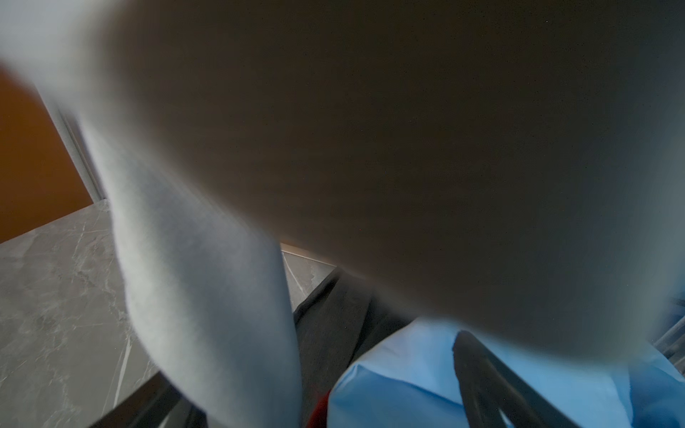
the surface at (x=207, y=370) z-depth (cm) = 7.4
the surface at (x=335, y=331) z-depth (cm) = 25.8
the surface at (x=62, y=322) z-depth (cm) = 34.2
